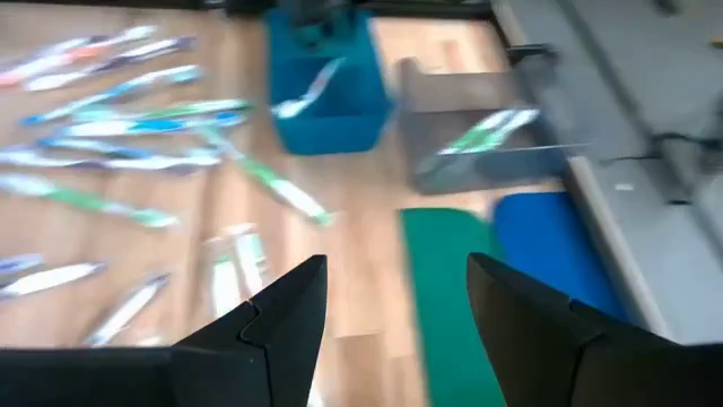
Which should be considered closer to the gripper's fingertips, the toothbrush located at (20, 184) or the teal bin located at (337, 126)? teal bin
Which way across the photo must the green stretch located at (445, 233) be dragged so that it reaches the toothbrush located at (20, 184)? Answer right or left. left
I need the image direction: is the green stretch located at (445, 233) up or down from the teal bin located at (337, 126) in this shot? down
